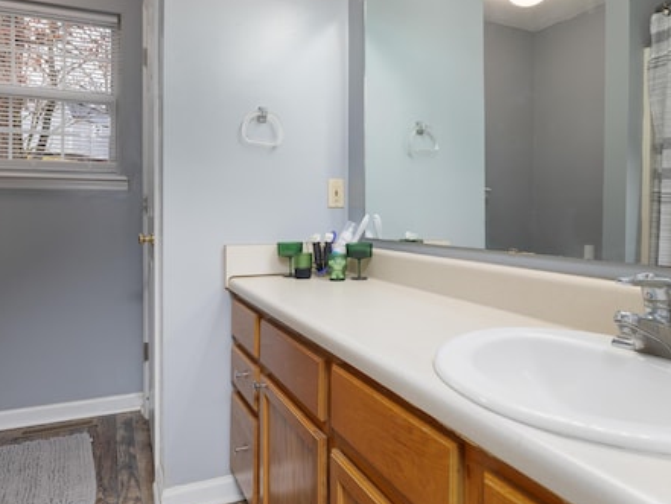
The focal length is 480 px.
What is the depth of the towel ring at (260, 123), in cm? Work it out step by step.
Endpoints: (239, 129), (282, 129)
True size ≈ 16.0 cm
Apparent size = 282 - 239 = 43 px
Depth = focal length · true size / apparent size = 480 · 16.0 / 43 = 178.6 cm
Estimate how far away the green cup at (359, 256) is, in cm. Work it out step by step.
Endpoints: (359, 241), (359, 279)
True size ≈ 13.6 cm
Apparent size = 279 - 241 = 38 px
Depth = focal length · true size / apparent size = 480 · 13.6 / 38 = 171.8 cm
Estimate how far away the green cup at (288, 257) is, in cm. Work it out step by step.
Endpoints: (290, 241), (290, 276)
True size ≈ 12.8 cm
Apparent size = 276 - 241 = 35 px
Depth = focal length · true size / apparent size = 480 · 12.8 / 35 = 175.5 cm
